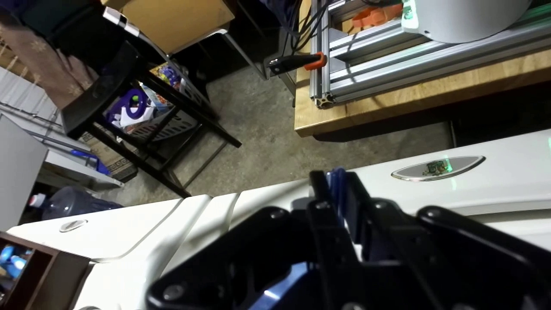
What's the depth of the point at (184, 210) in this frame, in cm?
54.1 centimetres.

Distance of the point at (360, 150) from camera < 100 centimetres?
No.

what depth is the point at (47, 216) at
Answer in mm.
1897 millimetres.

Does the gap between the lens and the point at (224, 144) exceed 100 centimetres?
Yes.

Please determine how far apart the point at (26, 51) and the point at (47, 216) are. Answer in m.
1.200 metres.

